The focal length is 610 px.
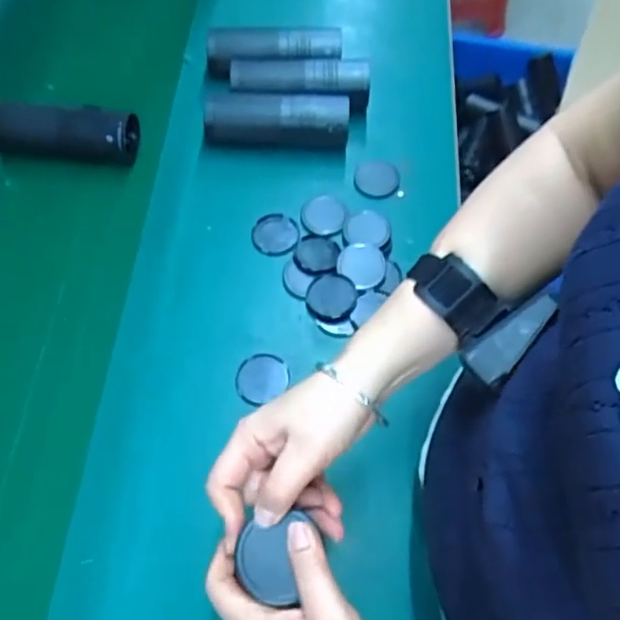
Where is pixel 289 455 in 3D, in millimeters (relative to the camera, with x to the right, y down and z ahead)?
(-12, 86, 364)

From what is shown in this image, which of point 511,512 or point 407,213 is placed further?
point 407,213

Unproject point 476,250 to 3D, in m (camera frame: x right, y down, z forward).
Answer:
(0.102, -0.036, 0.372)

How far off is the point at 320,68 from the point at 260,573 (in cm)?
56.3

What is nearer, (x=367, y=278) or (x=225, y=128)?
(x=367, y=278)

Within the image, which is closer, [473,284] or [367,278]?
[473,284]

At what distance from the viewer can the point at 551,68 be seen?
1.396 metres

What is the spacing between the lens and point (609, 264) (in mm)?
212

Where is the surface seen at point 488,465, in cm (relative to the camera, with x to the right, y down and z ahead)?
(9.6, 8.3, 32.8)

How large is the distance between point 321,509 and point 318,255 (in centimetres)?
30.9

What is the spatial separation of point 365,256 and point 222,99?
9.69 inches

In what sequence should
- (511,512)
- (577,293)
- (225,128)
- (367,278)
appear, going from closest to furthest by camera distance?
1. (577,293)
2. (511,512)
3. (367,278)
4. (225,128)

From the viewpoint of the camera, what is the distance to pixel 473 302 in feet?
1.245

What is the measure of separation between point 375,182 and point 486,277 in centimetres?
33.8

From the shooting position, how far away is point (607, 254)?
0.700ft

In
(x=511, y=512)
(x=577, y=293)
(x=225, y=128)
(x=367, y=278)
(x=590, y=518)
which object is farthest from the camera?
(x=225, y=128)

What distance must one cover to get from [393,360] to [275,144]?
408mm

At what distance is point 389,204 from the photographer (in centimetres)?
68.2

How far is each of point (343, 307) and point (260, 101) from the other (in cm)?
25.9

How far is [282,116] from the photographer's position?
671 millimetres

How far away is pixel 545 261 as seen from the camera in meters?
0.372

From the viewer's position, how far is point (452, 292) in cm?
37.5

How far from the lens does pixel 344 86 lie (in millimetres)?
696
